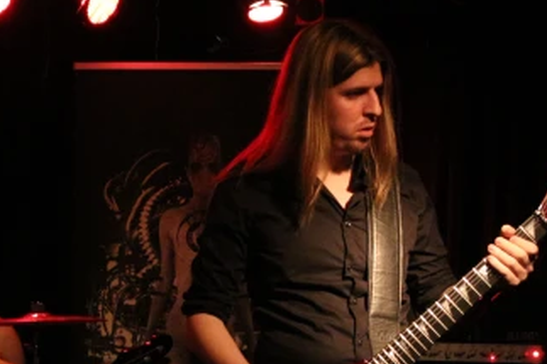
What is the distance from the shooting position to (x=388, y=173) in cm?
328

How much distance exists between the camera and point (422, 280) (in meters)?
3.30

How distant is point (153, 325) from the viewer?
6.30m

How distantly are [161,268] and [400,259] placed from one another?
3.33 m

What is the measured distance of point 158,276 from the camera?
20.9 feet

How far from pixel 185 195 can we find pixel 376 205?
3.27 meters

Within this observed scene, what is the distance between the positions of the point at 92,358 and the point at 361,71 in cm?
365

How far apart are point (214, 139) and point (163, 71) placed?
0.47 metres

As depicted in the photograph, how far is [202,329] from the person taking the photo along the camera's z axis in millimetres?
3183

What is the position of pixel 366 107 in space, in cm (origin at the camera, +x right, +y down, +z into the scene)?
(25, -20, 319)

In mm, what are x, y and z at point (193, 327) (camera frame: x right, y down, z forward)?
(-219, 401, 3213)

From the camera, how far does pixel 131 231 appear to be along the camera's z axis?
6427 millimetres

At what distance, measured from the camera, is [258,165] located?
3281 millimetres

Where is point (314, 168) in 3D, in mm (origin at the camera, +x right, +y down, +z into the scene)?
(111, -37, 3218)

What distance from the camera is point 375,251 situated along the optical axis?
3154 mm

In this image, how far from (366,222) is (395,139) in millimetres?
297

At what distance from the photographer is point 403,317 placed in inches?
126
